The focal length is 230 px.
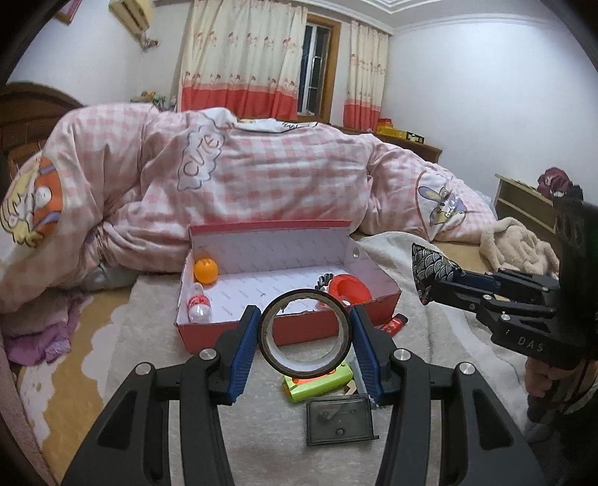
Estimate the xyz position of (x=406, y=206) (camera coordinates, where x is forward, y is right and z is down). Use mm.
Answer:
(542, 264, -114)

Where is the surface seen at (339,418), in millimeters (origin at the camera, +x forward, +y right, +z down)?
(166, 32, 152)

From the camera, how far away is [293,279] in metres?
0.38

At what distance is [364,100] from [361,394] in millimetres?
3087

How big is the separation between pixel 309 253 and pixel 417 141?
7.733 ft

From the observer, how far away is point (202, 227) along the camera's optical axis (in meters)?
0.32

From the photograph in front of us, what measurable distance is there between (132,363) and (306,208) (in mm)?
356

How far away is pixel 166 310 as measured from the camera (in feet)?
0.90

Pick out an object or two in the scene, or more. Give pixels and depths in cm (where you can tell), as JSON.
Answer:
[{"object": "small bottle", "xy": [197, 306], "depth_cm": 25.3}, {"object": "dark flat tray", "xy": [340, 418], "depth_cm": 16.6}, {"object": "orange ball", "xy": [205, 269], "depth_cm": 32.5}, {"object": "green case", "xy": [318, 381]}, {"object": "pink checked quilt", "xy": [261, 175], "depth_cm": 35.8}, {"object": "cream blanket", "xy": [157, 336], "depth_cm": 23.2}]

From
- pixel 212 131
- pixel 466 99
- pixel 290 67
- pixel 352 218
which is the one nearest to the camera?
pixel 212 131

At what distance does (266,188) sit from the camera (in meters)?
0.36

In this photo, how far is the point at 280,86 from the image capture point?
2051 mm

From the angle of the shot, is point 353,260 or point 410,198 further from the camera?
point 410,198

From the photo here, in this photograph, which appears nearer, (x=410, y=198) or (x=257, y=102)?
(x=410, y=198)

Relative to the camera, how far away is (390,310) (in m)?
0.29

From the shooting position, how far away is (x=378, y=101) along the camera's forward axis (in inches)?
96.10

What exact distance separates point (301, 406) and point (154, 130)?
0.48m

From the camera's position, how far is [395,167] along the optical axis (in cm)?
56.0
